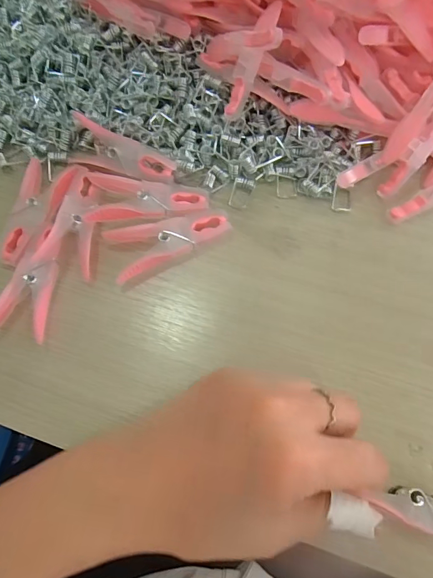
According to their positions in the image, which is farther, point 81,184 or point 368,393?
point 81,184

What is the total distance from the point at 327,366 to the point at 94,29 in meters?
0.29

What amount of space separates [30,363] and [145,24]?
0.792 feet

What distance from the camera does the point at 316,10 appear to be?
251 mm

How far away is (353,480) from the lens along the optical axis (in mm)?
164

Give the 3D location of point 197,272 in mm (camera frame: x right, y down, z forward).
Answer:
(-12, -10, 263)

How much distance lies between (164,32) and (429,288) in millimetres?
252

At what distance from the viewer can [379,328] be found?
0.806 ft

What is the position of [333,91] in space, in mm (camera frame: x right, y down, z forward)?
(73, -122, 255)

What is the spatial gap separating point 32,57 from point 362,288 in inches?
11.29

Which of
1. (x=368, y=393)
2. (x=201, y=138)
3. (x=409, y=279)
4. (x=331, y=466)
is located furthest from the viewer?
(x=201, y=138)

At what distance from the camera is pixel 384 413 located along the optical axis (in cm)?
22.7

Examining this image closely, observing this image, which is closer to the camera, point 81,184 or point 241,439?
point 241,439

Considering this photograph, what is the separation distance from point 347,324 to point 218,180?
0.422ft

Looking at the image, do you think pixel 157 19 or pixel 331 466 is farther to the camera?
pixel 157 19

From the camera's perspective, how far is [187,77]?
0.29 m

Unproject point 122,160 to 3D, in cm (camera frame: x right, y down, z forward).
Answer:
(-6.2, -8.6, 27.5)

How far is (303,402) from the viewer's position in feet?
0.60

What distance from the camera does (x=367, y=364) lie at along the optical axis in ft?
0.78

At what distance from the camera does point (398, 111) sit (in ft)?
0.89

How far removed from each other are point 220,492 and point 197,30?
11.64 inches

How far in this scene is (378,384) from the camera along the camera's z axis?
23.4 centimetres

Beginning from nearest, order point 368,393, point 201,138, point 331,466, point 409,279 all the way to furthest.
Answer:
point 331,466 → point 368,393 → point 409,279 → point 201,138
